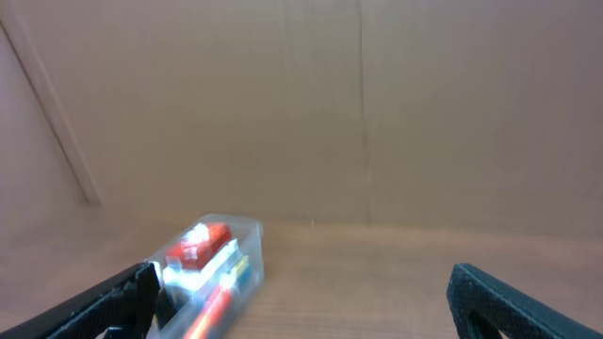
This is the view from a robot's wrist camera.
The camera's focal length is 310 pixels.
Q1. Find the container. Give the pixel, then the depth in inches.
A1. (248, 247), 20.2 inches

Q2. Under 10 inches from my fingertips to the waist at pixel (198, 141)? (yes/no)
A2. I can't spot any waist.

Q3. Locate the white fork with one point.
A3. I can't see the white fork here.

